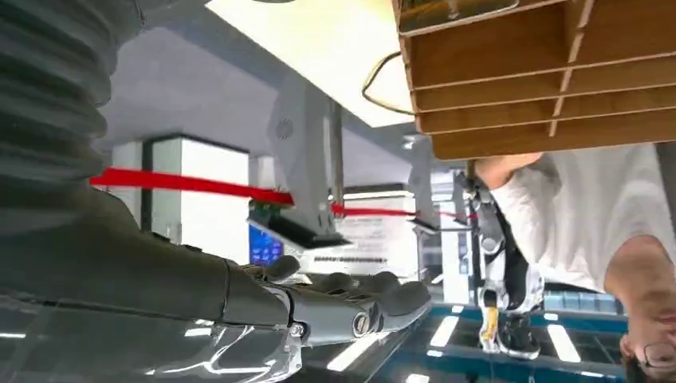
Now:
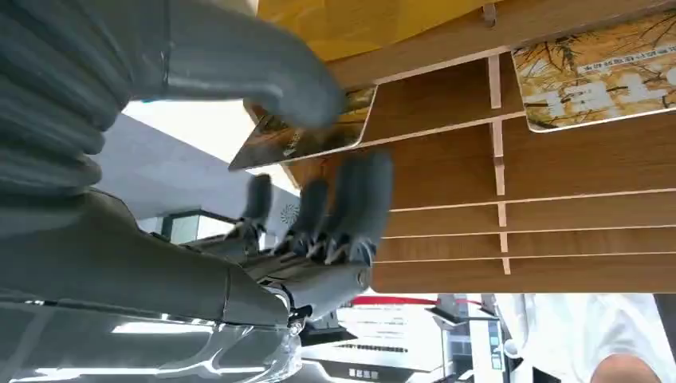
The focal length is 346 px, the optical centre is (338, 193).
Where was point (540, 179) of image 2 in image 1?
[603, 48]
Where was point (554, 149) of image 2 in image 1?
[616, 23]
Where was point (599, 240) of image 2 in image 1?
[630, 101]
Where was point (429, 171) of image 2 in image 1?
[510, 47]
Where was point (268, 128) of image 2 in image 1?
[416, 2]
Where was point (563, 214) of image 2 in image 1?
[611, 78]
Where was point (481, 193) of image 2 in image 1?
[554, 61]
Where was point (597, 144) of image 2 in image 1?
[652, 17]
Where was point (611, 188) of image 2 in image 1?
[658, 51]
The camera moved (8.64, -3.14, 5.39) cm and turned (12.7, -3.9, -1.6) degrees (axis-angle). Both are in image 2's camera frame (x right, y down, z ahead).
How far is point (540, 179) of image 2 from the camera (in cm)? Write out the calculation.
Same point in image 1: (603, 48)
Lens distortion: small
Without the rotation = (603, 48) rotated by (-12.7, 3.9, 1.6) degrees = (627, 134)
Disparity in x = 627 - 540 = 87 px
Pixels from centre = 627 - 338 = 289 px
Depth = (focal length · move right - pixels from centre · move ahead) / disparity = (346 · 8.64 - 289 · 5.39) / 87 = (2989.44 - 1557.71) / 87 = 1431.73 / 87 = 16.5 cm
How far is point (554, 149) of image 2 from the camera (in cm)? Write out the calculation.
Same point in image 1: (616, 23)
Lens distortion: small
Without the rotation = (616, 23) rotated by (-12.7, 3.9, 1.6) degrees = (636, 111)
Disparity in x = 636 - 554 = 82 px
Pixels from centre = 636 - 338 = 298 px
Depth = (focal length · move right - pixels from centre · move ahead) / disparity = (346 · 8.64 - 298 · 5.39) / 82 = (2989.44 - 1606.22) / 82 = 1383.22 / 82 = 16.9 cm
